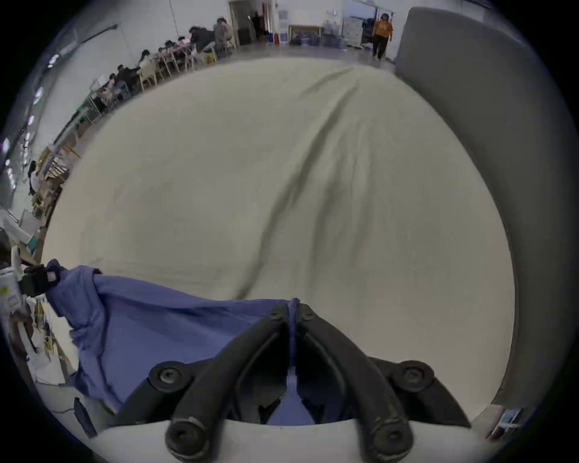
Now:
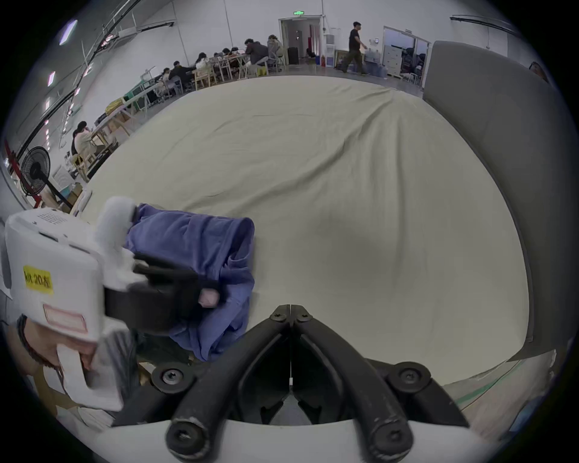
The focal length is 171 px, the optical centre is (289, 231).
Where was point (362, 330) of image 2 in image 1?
out of view
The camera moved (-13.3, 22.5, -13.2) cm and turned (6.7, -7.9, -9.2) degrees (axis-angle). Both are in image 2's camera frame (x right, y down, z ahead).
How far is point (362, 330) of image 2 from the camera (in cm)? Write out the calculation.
In image 1: out of view, so can't triangulate
Depth ≈ 16.6 cm
